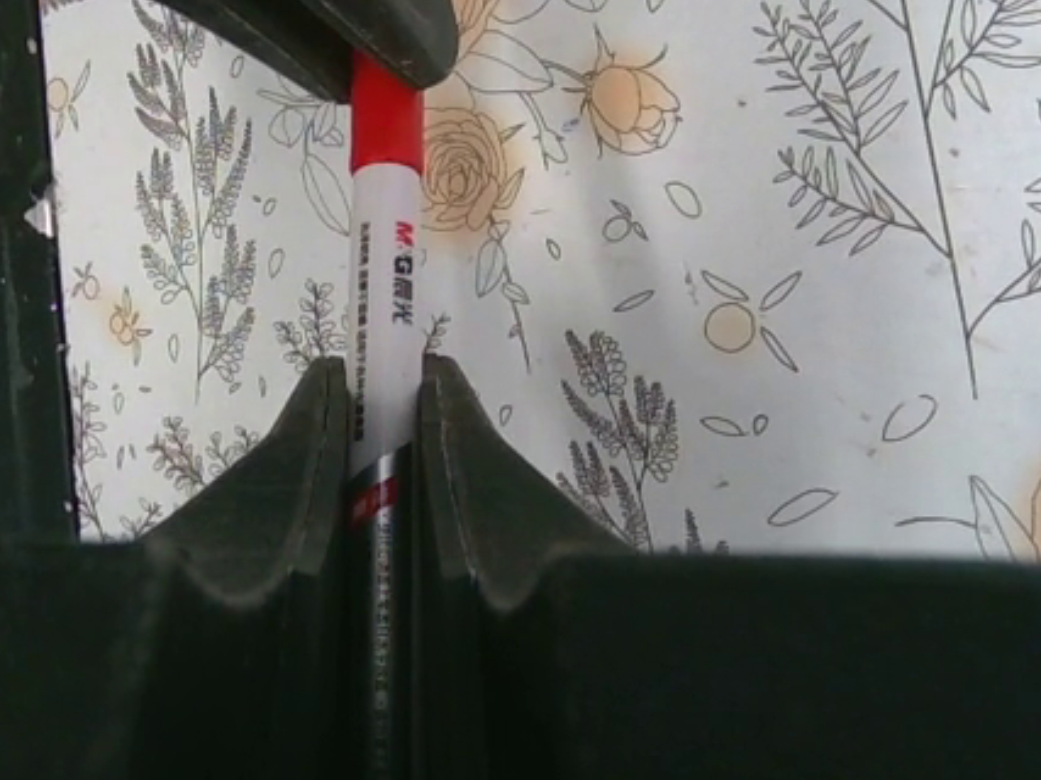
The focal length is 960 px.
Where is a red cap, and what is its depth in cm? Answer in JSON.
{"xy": [388, 108], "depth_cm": 14.1}
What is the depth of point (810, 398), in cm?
17.4
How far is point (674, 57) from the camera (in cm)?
18.3
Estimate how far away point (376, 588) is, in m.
0.100
